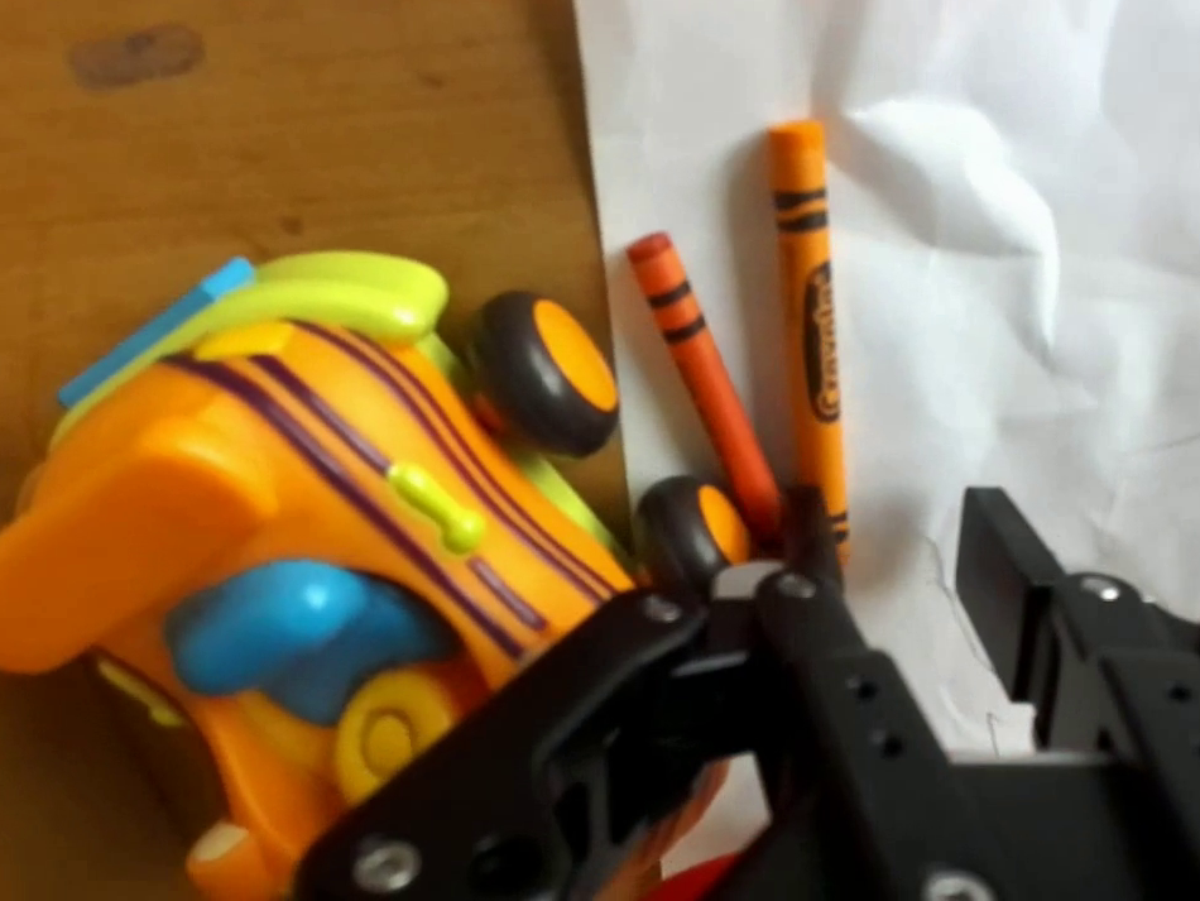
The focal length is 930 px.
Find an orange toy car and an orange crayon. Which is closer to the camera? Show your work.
Orange toy car: at (334, 497), depth ≈ 12.2 cm
Orange crayon: at (807, 308), depth ≈ 15.3 cm
Comparison: 12.2 < 15.3
Answer: orange toy car
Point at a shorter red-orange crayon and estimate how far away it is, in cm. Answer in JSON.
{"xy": [715, 384], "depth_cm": 15.7}
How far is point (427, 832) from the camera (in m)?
0.08
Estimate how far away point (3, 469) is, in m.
0.17
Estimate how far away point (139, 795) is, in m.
0.20
